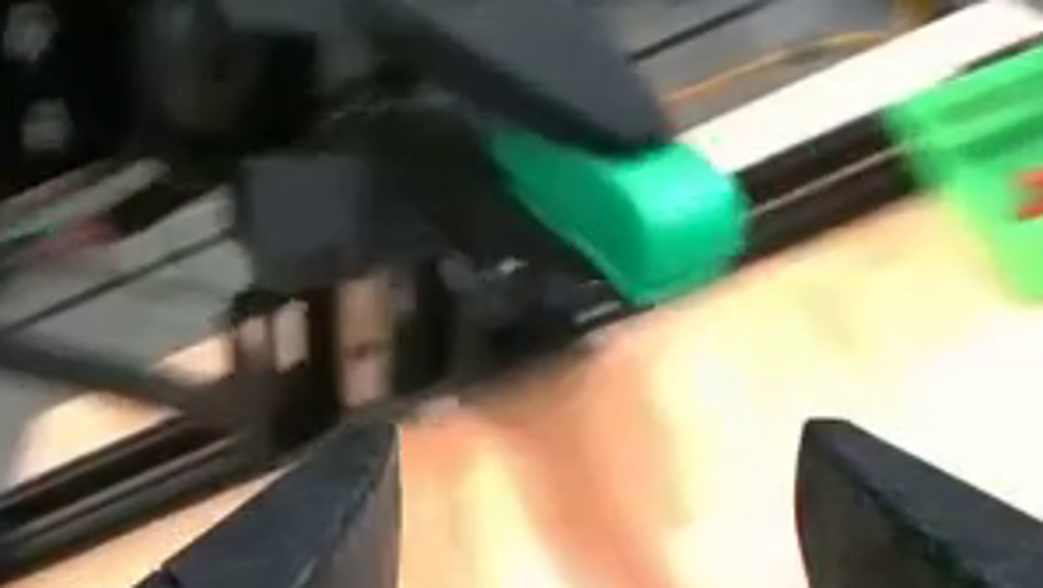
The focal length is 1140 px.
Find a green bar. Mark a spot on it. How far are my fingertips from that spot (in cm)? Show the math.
Where the fingertips would meet: at (617, 463), depth ~ 10.9 cm
Green bar: at (617, 208), depth ~ 15.5 cm
Forward = object depth - fingertip depth = 15.5 - 10.9 = 4.6 cm
Right of the fingertips ~ 0.4 cm
Down from the fingertips ~ -2.7 cm
Total distance = sqrt(forward**2 + right**2 + down**2) = sqrt(4.6**2 + 0.4**2 + (-2.7)**2) = 5.3 cm
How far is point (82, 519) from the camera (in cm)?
69.4
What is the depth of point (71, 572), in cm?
67.6
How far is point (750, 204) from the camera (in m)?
0.693
